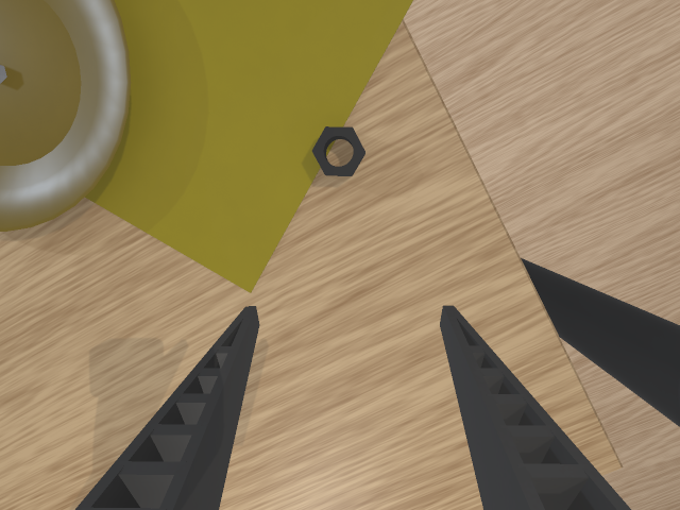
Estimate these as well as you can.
> how far is the point at 114,247 from the nut seen at 327,140 in real life
Measure in centimeters. Format: JSON
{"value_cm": 19}
> How far away does the nut seen at 327,140 sit from the point where this was shot, in centimeters? Format: JSON
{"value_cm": 25}
> Give me the range from the camera to the point at 540,92. Measure in centimeters. Format: JSON
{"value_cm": 81}
